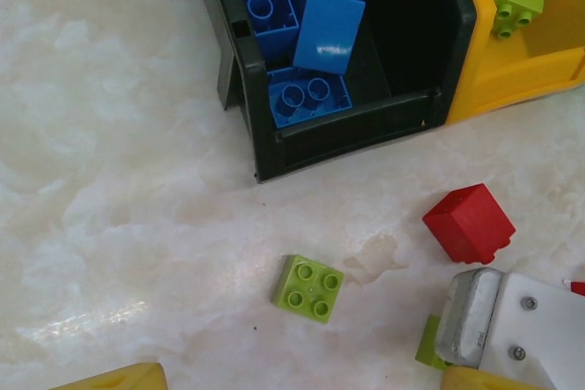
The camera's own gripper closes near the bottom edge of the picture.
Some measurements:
Question: What is the fingertip distance to the lime square brick seen at (308, 287)? Tell me briefly.
Answer: About 132 mm.

Question: What is the fingertip distance to the black rectangular plastic bin seen at (413, 37)? Tell me briefly.
Answer: About 209 mm.

